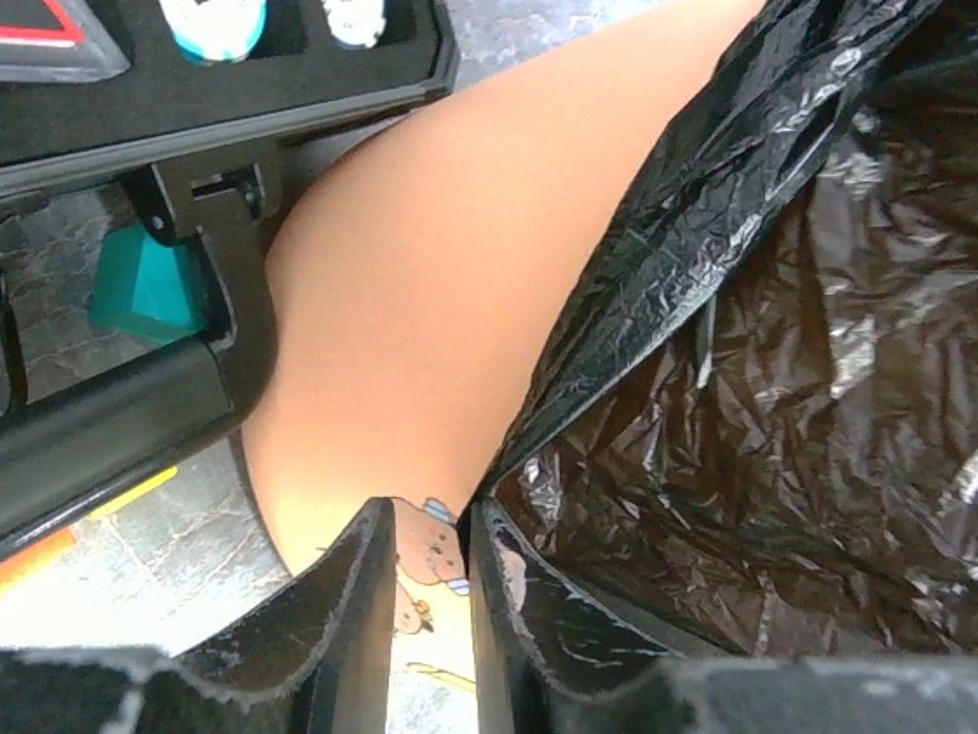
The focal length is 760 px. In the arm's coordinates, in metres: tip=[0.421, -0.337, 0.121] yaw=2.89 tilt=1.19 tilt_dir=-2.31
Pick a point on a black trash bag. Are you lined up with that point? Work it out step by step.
Black trash bag: at (825, 523)
Spot straight below the gripper: (429, 514)
Offset right in the picture ≈ 0.003 m
Offset up in the picture ≈ 0.001 m
Picture right, in the arm's axes = (cos(yaw), sin(yaw)) = (cos(2.89), sin(2.89)) = (-0.969, 0.249)
Picture up, in the arm's axes = (-sin(yaw), cos(yaw)) = (-0.249, -0.969)
Move = offset right × picture right + offset up × picture up = 0.003 × (-0.969, 0.249) + 0.001 × (-0.249, -0.969) = (-0.003, 0.000) m
Goal = tip + move = (0.421, -0.337) + (-0.003, 0.000) = (0.418, -0.337) m
Distance to move = √((-0.003)² + 0.000²) = 0.003 m
Lined up (within 0.02 m)? 0.003 < 0.02, so yes
